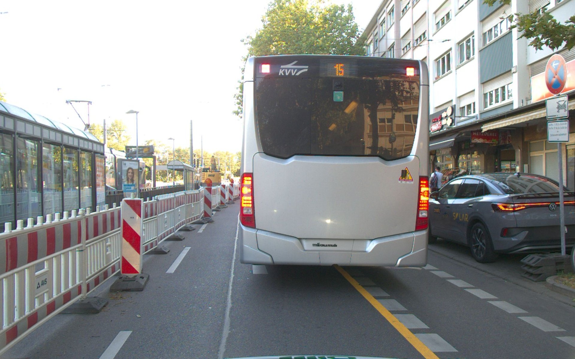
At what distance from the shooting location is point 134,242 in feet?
22.4

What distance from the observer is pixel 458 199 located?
10.1 meters

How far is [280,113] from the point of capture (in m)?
6.22

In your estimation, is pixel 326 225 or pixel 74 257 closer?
pixel 74 257

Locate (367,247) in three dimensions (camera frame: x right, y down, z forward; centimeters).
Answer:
(97, 87, 624)

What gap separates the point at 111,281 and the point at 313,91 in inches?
151

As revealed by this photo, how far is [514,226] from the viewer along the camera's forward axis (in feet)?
27.1

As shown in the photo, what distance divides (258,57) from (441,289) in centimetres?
398

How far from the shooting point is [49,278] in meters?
4.60

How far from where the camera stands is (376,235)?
20.3 feet

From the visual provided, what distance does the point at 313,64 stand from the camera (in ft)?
20.3

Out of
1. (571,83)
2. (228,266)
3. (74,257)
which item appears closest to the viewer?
(74,257)

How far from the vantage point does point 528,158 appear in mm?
19458

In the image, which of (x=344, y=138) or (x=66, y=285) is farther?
(x=344, y=138)

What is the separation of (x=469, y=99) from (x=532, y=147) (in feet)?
21.5

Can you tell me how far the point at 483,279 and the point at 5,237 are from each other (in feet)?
21.7

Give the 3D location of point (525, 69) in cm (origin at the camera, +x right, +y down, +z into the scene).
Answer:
(931, -407, 1932)

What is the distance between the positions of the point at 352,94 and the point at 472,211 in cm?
444

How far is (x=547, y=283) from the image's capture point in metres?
7.15

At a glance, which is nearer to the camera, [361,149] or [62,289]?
[62,289]

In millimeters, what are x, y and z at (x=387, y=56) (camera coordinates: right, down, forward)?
(1250, -1493, 6335)

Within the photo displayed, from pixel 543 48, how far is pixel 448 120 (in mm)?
15843

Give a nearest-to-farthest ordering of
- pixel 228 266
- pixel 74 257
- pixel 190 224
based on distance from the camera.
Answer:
pixel 74 257
pixel 228 266
pixel 190 224
